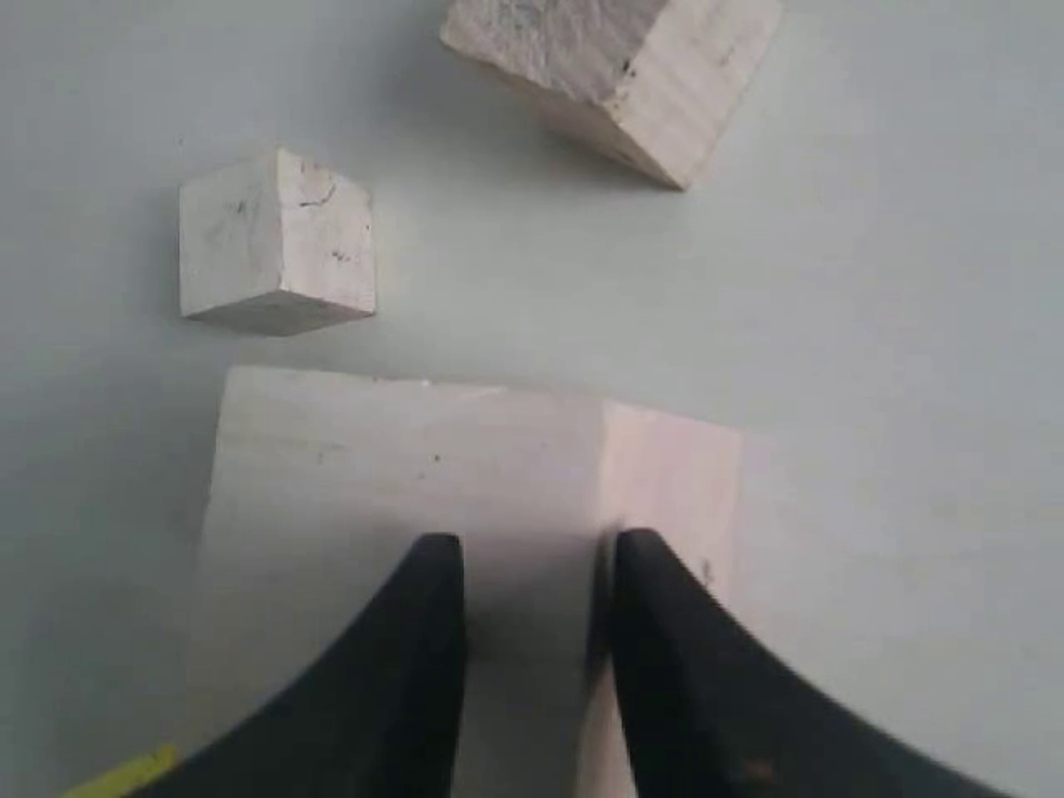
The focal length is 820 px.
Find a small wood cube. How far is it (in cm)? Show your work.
Position in the image: (275, 228)
Endpoints: (180, 242), (371, 242)
Apparent size = 371 - 180 = 191 px
Real size ≈ 5.2 cm
Depth = focal length * real size / apparent size = 820 * 5.2 / 191 = 22.3 cm
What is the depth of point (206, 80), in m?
0.296
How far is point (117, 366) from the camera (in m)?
0.302
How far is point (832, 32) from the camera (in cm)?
19.1
